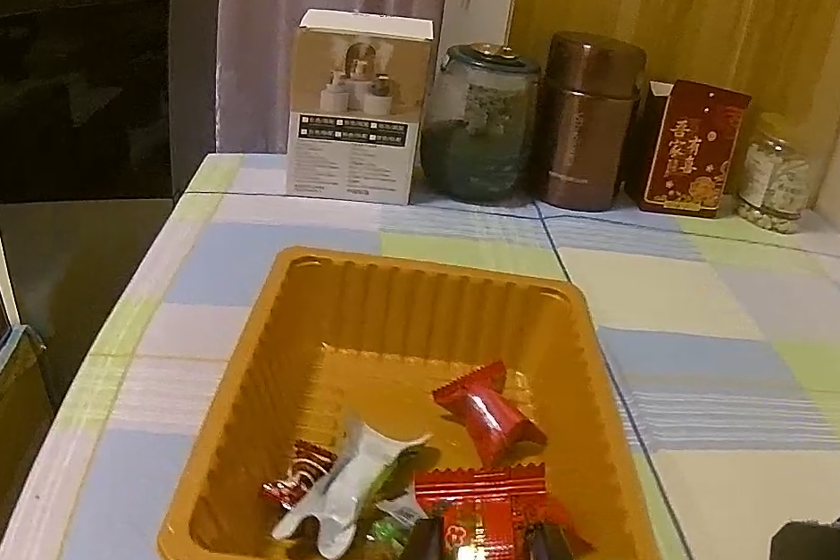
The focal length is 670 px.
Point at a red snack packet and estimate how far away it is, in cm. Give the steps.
Location: (496, 424)
Endpoints: (465, 375), (508, 451)
Span in the image = √((508 - 465)² + (451 - 375)²) = 87 px
True span ≈ 5.5 cm
Distance from the camera = focal length · true span / span in the image = 670 · 5.5 / 87 = 42.4 cm
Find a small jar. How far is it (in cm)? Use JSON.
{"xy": [778, 174], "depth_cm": 76.7}
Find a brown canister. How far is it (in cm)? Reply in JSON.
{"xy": [595, 73], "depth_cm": 66.7}
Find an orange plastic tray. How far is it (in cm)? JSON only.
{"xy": [342, 336], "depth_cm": 46.7}
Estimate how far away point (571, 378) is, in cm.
41.3
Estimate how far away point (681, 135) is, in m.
0.722
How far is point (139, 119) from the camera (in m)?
0.753
